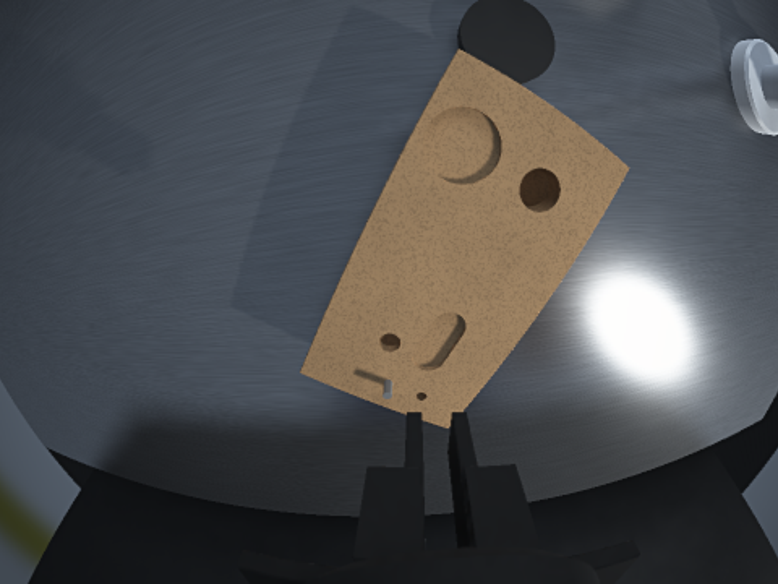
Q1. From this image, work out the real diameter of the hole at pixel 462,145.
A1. 41 mm

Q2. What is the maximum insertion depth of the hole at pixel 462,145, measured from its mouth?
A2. 3 mm

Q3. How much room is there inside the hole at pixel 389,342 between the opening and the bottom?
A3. 7 mm

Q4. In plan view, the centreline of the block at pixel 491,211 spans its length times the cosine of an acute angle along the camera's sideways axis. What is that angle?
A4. 64°

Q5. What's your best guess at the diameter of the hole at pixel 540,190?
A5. 24 mm

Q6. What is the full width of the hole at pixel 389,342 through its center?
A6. 14 mm

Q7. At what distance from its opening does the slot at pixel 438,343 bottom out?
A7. 4 mm

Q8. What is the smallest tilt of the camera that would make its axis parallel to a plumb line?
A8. 25°

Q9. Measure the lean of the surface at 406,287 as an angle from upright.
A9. 90°

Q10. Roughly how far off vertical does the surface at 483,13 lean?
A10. 90°

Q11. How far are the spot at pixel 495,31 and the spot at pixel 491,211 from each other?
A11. 111 mm

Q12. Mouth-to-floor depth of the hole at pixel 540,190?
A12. 17 mm

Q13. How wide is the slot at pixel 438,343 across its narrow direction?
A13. 21 mm

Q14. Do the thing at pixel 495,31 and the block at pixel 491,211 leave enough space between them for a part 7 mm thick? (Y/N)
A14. N

